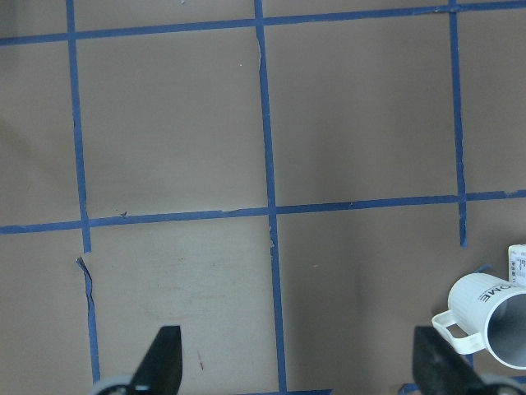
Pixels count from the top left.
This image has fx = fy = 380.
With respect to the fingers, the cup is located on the right.
